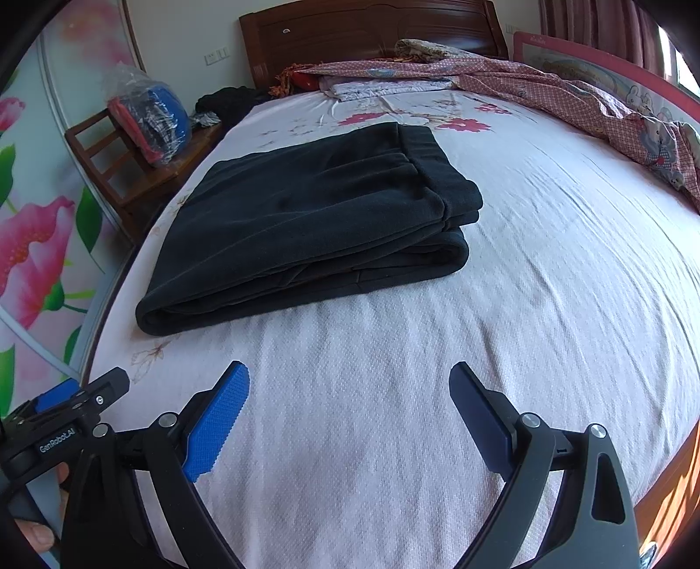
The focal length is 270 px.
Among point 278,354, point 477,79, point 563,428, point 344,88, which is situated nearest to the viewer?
point 563,428

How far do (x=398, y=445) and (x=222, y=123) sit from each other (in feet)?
4.996

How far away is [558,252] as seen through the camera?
0.201 metres

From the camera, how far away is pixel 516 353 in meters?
0.155

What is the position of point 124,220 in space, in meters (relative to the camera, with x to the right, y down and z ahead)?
(-0.870, -0.280, 0.740)

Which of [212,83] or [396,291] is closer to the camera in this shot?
[396,291]

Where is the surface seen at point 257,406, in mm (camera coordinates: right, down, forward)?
(-62, 75, 161)

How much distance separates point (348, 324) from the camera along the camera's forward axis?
0.630 feet

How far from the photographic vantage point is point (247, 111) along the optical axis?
100.5 cm

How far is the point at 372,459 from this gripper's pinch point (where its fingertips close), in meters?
0.058

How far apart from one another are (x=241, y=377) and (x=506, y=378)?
154mm

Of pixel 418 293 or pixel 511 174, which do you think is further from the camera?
pixel 511 174

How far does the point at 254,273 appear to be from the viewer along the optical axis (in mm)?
176

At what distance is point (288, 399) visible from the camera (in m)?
0.162

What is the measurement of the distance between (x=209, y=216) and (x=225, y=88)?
5.139ft

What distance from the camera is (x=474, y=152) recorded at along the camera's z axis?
33.8 centimetres

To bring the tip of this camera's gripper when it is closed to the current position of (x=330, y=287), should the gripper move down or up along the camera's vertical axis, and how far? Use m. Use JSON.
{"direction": "up", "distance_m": 0.041}

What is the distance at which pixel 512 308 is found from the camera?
177mm

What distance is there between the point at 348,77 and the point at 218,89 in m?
0.982

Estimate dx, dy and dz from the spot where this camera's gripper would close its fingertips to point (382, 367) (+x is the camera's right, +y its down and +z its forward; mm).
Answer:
(20, 11, 38)

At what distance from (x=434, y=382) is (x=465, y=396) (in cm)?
6.8

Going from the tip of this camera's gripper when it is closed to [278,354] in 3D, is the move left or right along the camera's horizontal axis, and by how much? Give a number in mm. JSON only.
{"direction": "left", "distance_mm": 52}

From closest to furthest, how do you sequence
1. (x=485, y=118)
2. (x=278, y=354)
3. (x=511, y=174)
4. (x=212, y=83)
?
1. (x=278, y=354)
2. (x=511, y=174)
3. (x=485, y=118)
4. (x=212, y=83)

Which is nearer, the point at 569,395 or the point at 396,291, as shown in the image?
the point at 569,395

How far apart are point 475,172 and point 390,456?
13.08 inches

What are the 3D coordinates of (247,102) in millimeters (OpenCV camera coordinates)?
(-503, -935, 1005)

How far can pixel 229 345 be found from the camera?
19.4 cm
